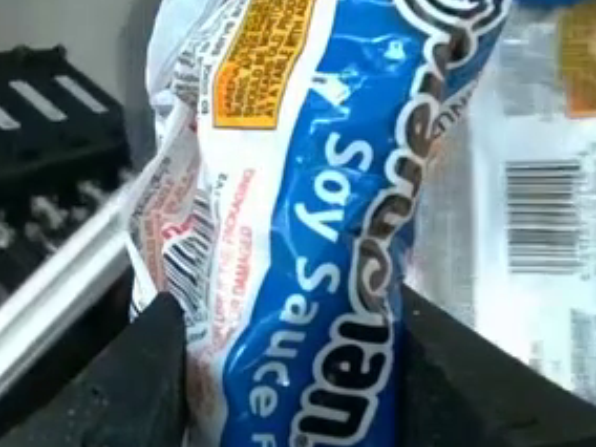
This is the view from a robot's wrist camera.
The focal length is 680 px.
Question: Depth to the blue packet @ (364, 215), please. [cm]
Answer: About 7.7 cm

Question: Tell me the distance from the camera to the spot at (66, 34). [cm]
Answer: About 122.9 cm

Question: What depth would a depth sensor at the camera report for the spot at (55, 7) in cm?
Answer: About 122.4 cm

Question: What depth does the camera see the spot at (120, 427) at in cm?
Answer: About 6.2 cm

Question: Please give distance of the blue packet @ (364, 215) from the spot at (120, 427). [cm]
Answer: About 3.4 cm

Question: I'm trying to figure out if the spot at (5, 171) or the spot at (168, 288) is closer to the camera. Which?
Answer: The spot at (168, 288)

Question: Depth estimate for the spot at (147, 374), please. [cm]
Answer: About 7.4 cm

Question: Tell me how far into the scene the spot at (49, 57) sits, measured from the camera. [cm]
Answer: About 47.1 cm

